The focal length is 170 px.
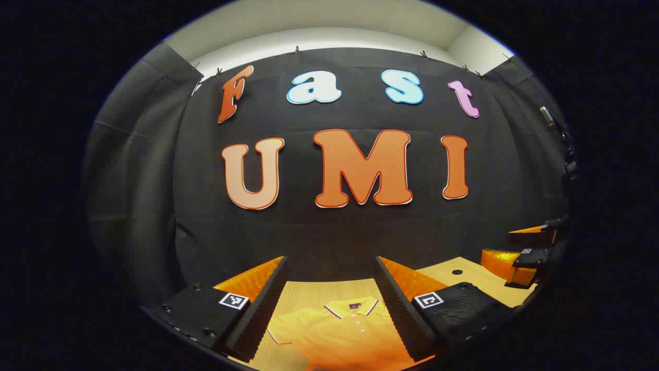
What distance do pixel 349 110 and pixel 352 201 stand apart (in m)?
0.434

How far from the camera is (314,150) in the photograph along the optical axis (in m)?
0.655

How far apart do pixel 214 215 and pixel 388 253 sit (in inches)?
31.70

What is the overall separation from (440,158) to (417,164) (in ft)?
0.473

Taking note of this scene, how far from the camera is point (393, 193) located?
0.613 metres

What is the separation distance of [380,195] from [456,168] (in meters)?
0.419

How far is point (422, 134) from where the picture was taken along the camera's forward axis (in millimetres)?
628

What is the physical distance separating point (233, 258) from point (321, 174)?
612 millimetres

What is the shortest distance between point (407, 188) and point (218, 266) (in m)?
0.965

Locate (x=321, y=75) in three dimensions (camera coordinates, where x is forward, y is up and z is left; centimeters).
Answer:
(66.7, 62.8, 3.8)

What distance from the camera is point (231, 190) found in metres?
0.644

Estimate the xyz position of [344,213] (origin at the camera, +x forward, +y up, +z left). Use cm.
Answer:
(64.5, -12.6, -5.8)

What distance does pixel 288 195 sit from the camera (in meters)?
0.646

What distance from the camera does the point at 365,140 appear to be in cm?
63.4

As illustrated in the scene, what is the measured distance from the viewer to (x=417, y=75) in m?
0.635

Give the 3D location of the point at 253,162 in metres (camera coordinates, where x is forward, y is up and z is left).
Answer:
(0.653, 0.112, 0.323)

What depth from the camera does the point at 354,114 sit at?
64.2 centimetres

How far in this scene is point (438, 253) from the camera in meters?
0.616
